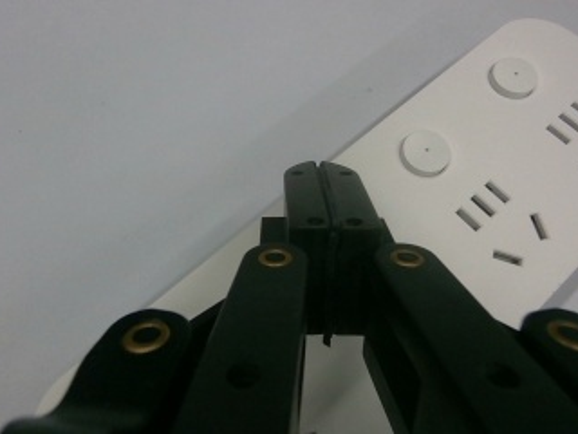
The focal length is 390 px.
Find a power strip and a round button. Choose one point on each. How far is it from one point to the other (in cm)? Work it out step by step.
Power strip: pixel (506, 167), depth ~ 11.6 cm
Round button: pixel (512, 76), depth ~ 12.5 cm
Difference in the image plane ~ 3.1 cm
Depth difference = 12.5 - 11.6 = 0.9 cm
Distance = sqrt(difference in the image plane**2 + depth difference**2) = sqrt(3.1**2 + 0.9**2) = 3.2 cm
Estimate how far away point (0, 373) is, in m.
0.126
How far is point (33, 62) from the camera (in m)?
0.172
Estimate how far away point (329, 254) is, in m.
0.083
